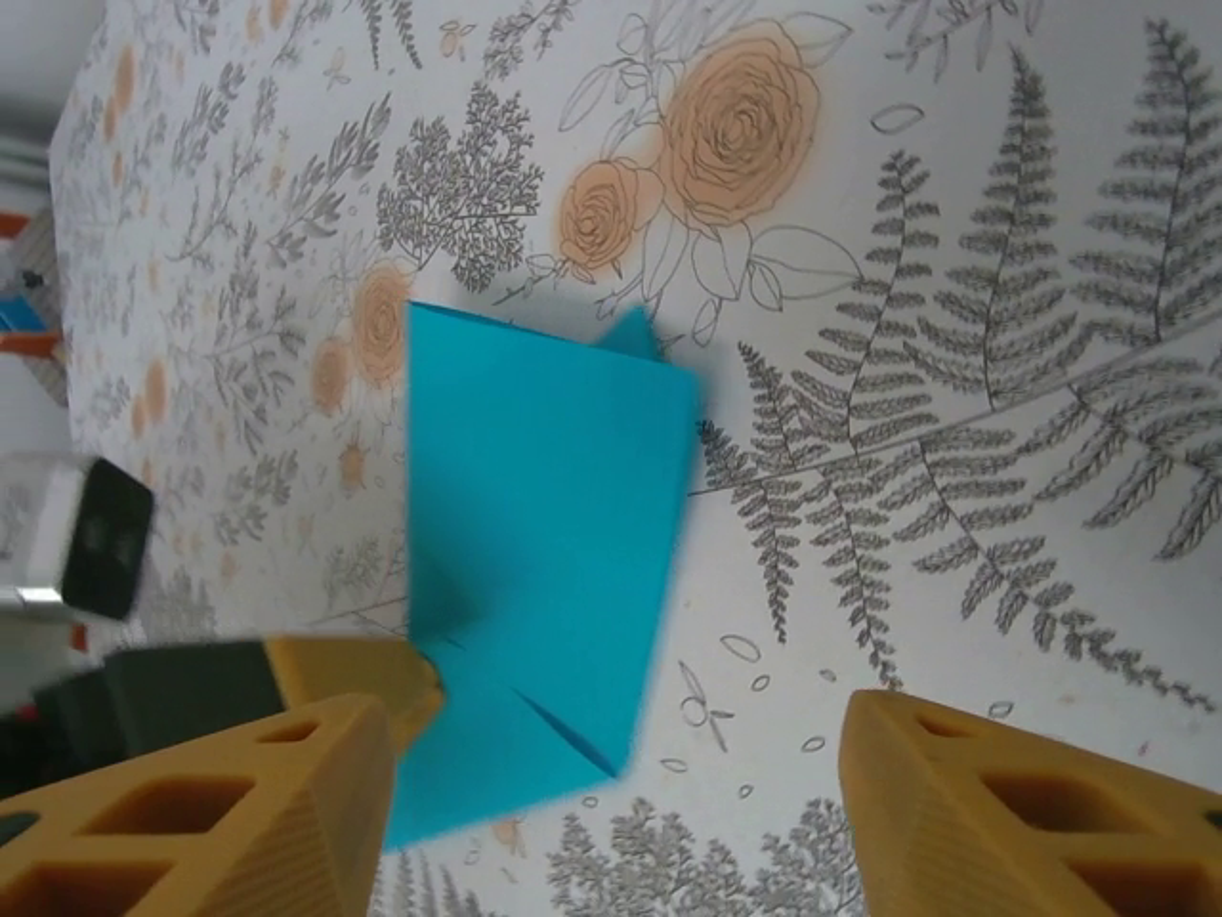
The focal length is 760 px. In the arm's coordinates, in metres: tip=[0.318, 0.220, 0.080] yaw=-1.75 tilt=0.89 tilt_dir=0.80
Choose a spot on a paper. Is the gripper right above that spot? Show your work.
Paper: pixel (545, 518)
Where the gripper would land: (868, 638)
Gap right in the image ≈ -0.085 m
Gap up in the image ≈ 0.018 m
Image right, in the arm's axes = (cos(yaw), sin(yaw)) = (cos(-1.75), sin(-1.75)) = (-0.178, -0.984)
Image up, in the arm's axes = (-sin(yaw), cos(yaw)) = (0.984, -0.178)
Move = gap right · image right + gap up · image up = -0.085 · (-0.178, -0.984) + 0.018 · (0.984, -0.178) = (0.033, 0.080) m
Goal = tip + move = (0.318, 0.220) + (0.033, 0.080) = (0.351, 0.300) m
Length of the move = √(0.033² + 0.080²) = 0.087 m
Lined up (within 0.02 m)? 0.087 ≥ 0.02, so no
